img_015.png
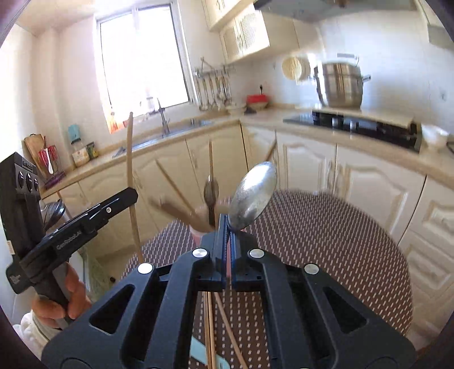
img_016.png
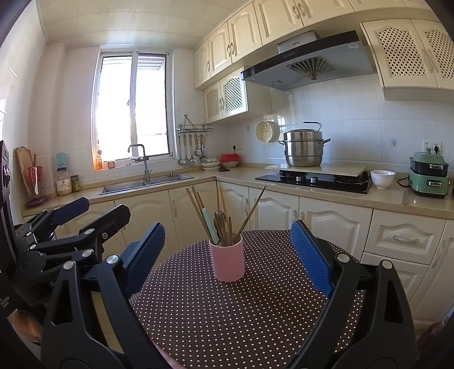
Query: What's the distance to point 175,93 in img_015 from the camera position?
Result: 163.1 cm, roughly.
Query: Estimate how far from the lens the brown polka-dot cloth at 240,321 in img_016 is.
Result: Estimated at 24.8 cm.
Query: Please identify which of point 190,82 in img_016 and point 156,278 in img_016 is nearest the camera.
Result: Closer: point 156,278 in img_016
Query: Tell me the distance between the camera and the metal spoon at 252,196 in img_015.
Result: Somewhere near 9.5 cm.
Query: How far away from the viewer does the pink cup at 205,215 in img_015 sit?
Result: I'd say 28.5 cm.
